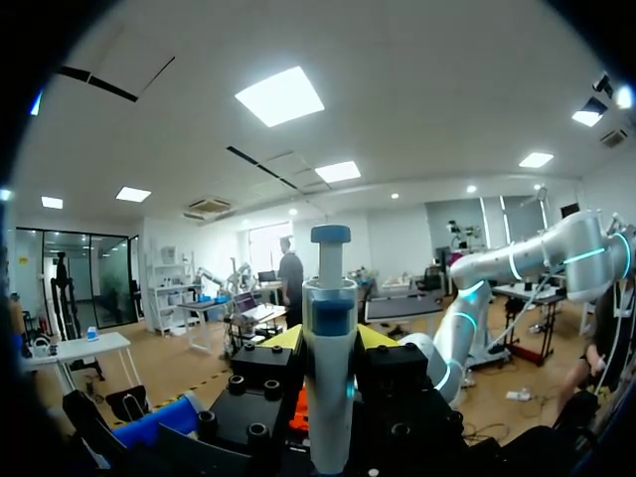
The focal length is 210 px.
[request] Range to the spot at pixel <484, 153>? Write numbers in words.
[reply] Eight feet.
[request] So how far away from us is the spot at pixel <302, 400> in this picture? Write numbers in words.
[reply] Two feet.
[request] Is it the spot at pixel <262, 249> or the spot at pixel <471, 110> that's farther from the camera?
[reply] The spot at pixel <262, 249>.
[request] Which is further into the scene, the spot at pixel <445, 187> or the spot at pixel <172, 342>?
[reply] The spot at pixel <445, 187>.
